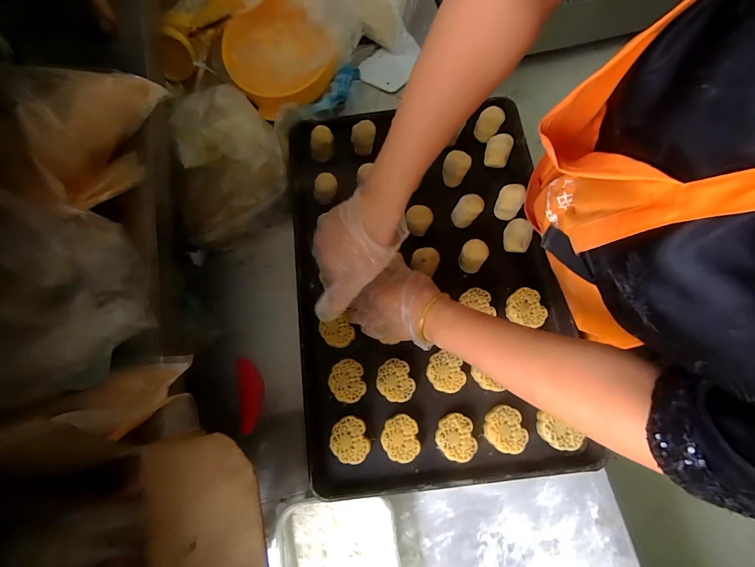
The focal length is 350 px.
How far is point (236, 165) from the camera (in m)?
0.569
